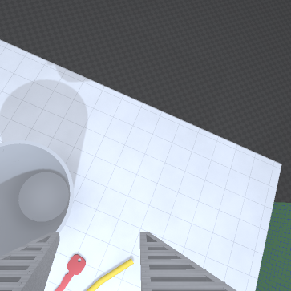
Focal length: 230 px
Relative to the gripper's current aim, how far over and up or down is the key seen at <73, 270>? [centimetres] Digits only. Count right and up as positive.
(-5.3, -14.9)

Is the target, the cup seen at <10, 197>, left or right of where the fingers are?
left

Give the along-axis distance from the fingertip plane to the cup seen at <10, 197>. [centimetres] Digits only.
13.8

